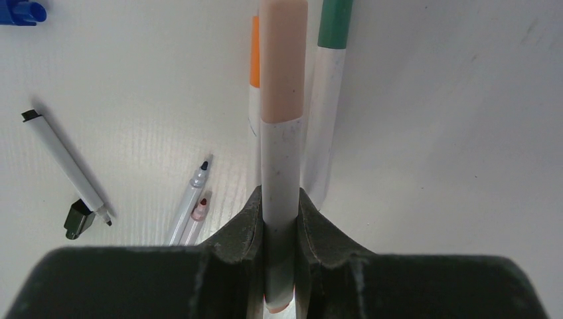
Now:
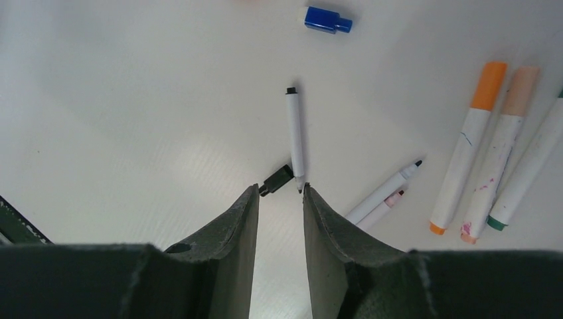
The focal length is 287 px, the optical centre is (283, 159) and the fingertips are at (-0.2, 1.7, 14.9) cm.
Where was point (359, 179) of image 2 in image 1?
[158, 198]
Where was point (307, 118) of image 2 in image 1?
[71, 141]
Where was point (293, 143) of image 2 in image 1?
[67, 175]
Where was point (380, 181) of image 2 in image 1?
[179, 196]
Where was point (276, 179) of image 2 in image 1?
[73, 221]
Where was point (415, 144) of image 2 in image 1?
[197, 143]
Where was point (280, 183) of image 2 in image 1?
[79, 224]
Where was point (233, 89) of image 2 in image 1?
out of view
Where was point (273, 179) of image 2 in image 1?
[70, 221]
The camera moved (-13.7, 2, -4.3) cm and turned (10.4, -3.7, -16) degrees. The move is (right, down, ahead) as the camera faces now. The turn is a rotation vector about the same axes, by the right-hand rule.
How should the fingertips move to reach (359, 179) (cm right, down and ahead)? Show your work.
In image 1: (158, 198)
Lens distortion: small
Corrected for the turn = (158, 198) rotated by (-10.4, 3.7, 16) degrees = (163, 216)
Parallax in x = 163 − 359 = -196 px
Pixels from centre = 163 − 283 = -120 px
Depth = (focal length × move right − pixels from centre × move ahead) ÷ parallax = (287 × (-13.7) − (-120) × (-4.3)) ÷ (-196) = (-3931.9 − 516) ÷ (-196) = -4447.9 ÷ (-196) = 22.7 cm
Right of the camera = (x − centre x) × depth ÷ focal length = (359 − 283) × 22.7 ÷ 287 = 6.0 cm
Down from the camera = (y − centre y) × depth ÷ focal length = (179 − 159) × 22.7 ÷ 287 = 1.6 cm
Offset = (right, down, depth) − fingertips = (6.0, 1.6, 22.7) − (-0.2, 1.7, 14.9) = (6.2, -0.1, 7.8) cm
Would closing now pinch that exact spot? no
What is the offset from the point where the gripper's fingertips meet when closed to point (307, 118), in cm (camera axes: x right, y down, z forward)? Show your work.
In image 1: (71, 141)
Lens distortion: small
Corrected for the turn = (71, 141) rotated by (-10.4, 3.7, 16) degrees = (106, 140)
Parallax in x = 106 − 307 = -201 px
Pixels from centre = 106 − 283 = -177 px
Depth = (focal length × move right − pixels from centre × move ahead) ÷ parallax = (287 × (-13.7) − (-177) × (-4.3)) ÷ (-201) = (-3931.9 − 761.1) ÷ (-201) = -4693 ÷ (-201) = 23.3 cm
Right of the camera = (x − centre x) × depth ÷ focal length = (307 − 283) × 23.3 ÷ 287 = 1.9 cm
Down from the camera = (y − centre y) × depth ÷ focal length = (118 − 159) × 23.3 ÷ 287 = -3.3 cm
Offset = (right, down, depth) − fingertips = (1.9, -3.3, 23.3) − (-0.2, 1.7, 14.9) = (2.1, -5.0, 8.4) cm
Would closing now pinch that exact spot? no
